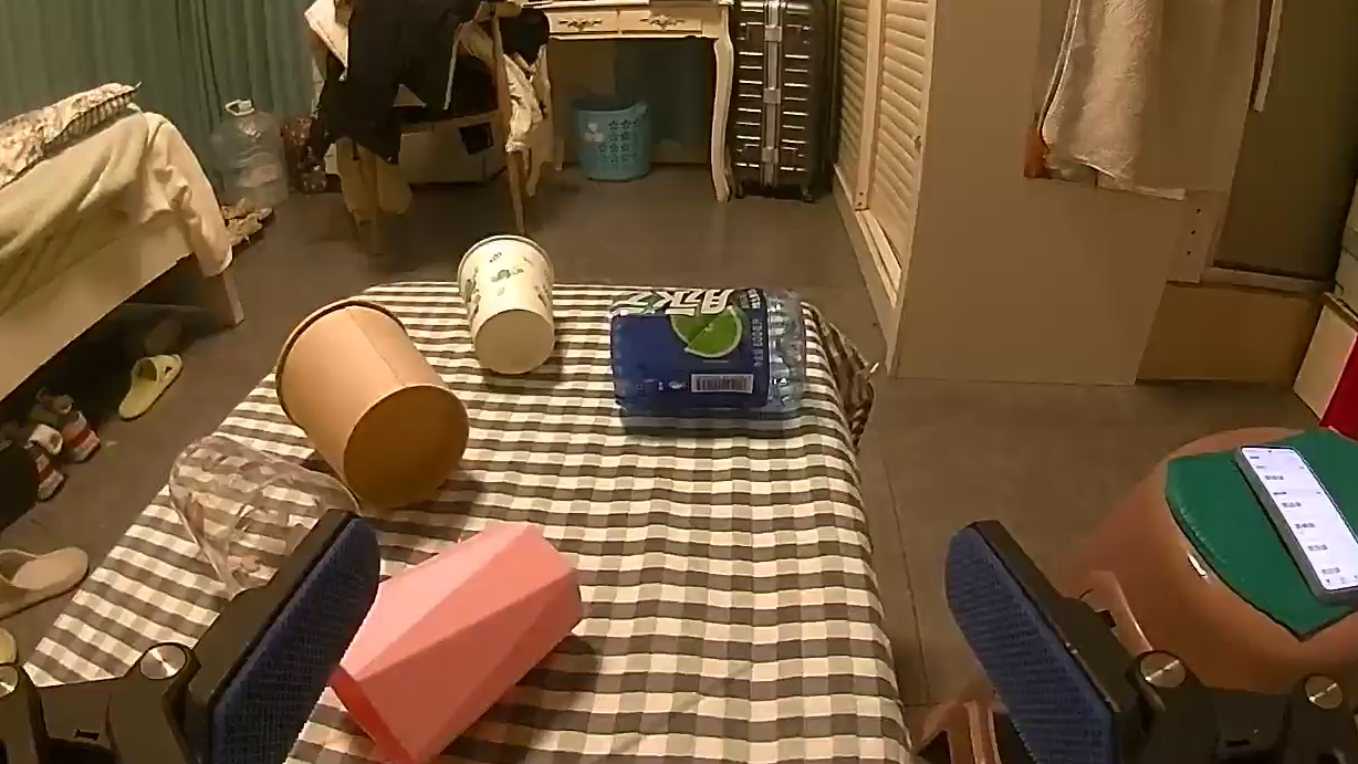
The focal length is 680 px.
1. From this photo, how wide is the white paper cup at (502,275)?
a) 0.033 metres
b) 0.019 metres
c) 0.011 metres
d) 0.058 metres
d) 0.058 metres
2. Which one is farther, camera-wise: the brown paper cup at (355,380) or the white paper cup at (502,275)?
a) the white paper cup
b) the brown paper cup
a) the white paper cup
